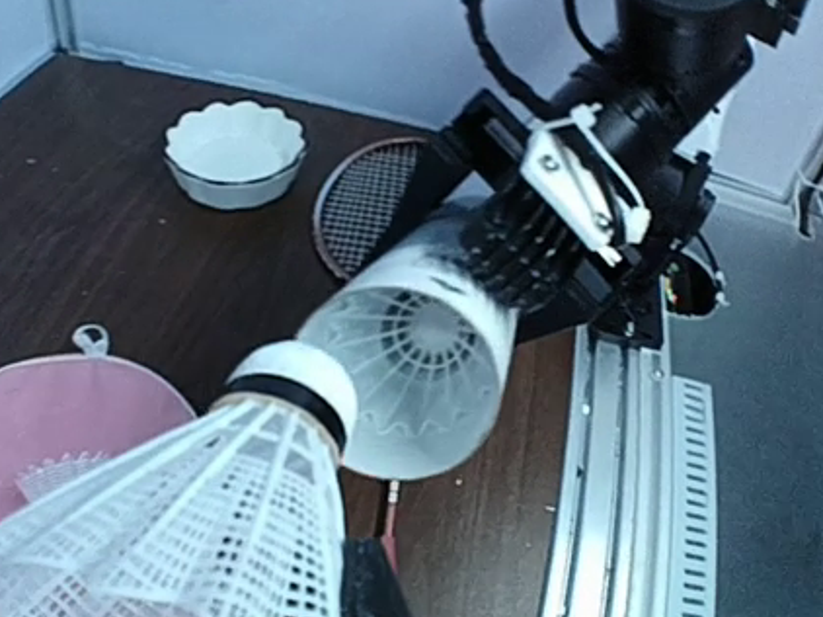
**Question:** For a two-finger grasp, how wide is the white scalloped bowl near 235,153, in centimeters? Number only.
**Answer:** 13.3

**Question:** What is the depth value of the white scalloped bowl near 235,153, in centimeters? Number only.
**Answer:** 66.3

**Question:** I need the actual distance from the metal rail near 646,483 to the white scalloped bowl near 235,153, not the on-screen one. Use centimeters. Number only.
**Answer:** 48.7

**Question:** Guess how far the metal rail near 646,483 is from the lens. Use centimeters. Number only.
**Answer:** 42.3

